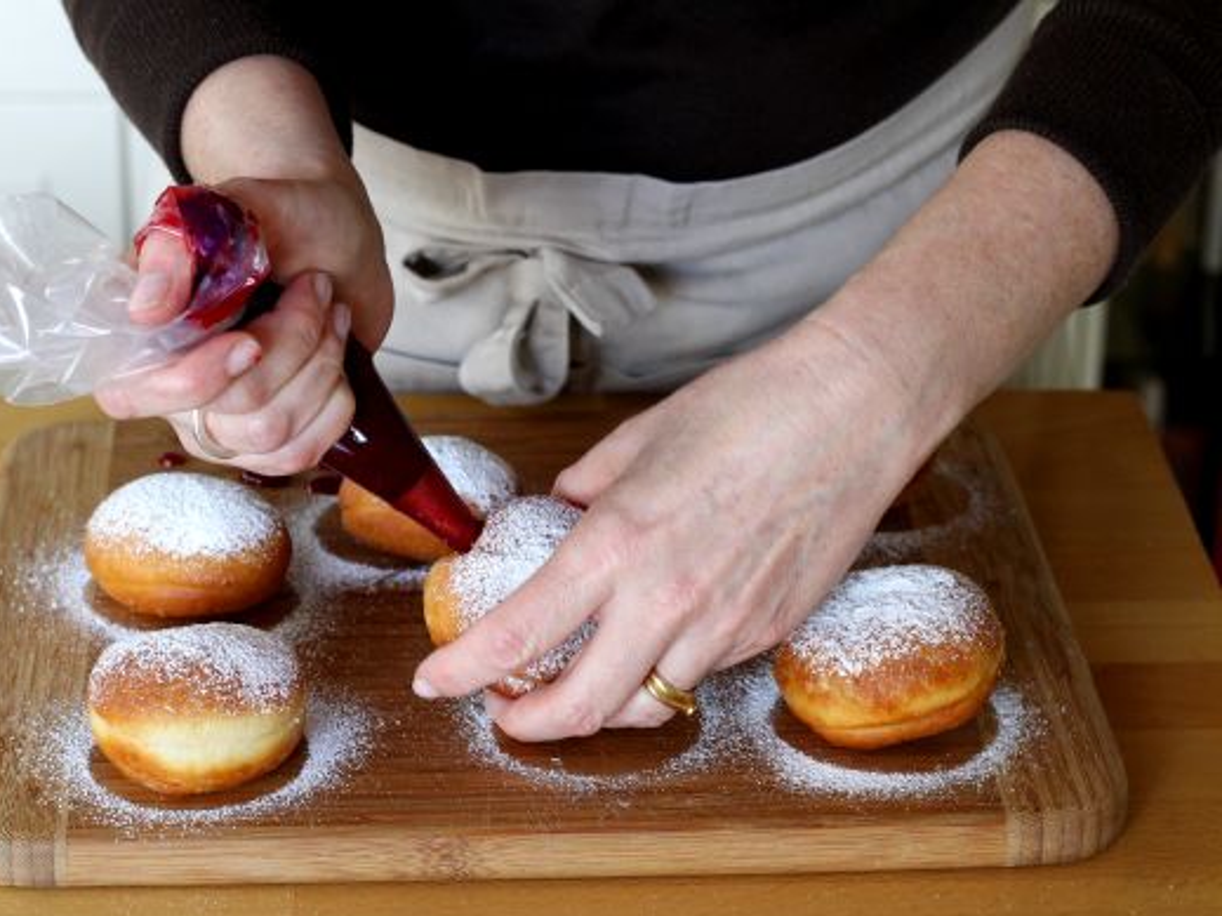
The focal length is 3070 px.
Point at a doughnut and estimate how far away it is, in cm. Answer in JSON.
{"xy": [891, 658], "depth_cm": 106.2}
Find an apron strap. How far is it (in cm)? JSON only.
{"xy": [530, 312], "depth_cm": 127.6}
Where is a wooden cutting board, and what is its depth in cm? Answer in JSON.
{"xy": [457, 759], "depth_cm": 106.8}
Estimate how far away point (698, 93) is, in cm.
121.6
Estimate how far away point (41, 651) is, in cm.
112.2
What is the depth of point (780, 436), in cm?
104.5
